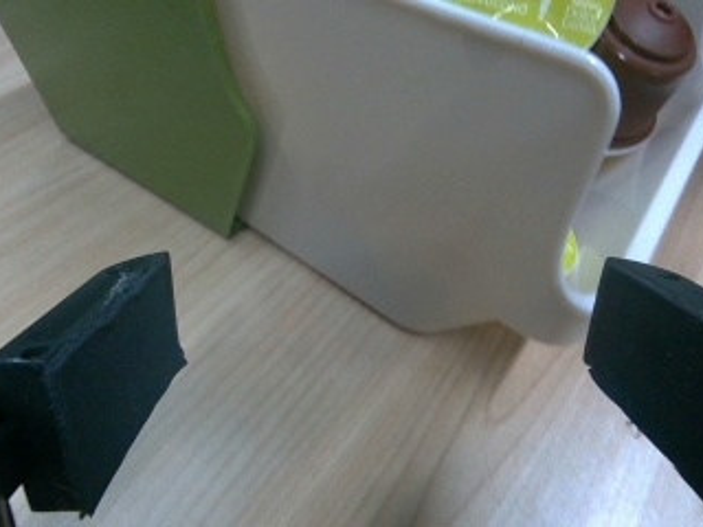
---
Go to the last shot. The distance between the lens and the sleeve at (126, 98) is 0.167 m.
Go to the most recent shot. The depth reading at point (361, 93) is 0.108 m.
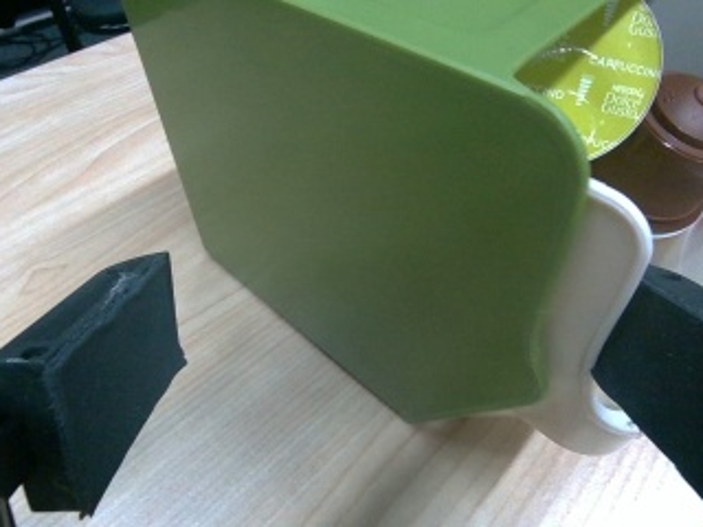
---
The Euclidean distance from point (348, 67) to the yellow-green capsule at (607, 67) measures 0.091 m.
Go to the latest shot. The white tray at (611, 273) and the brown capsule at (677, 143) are 0.089 m apart.
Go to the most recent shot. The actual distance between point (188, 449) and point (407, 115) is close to 0.135 m.
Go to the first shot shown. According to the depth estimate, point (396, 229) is 0.134 m from the camera.
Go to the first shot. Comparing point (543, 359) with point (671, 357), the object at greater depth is point (543, 359).
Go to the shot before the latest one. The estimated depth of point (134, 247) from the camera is 0.196 m.
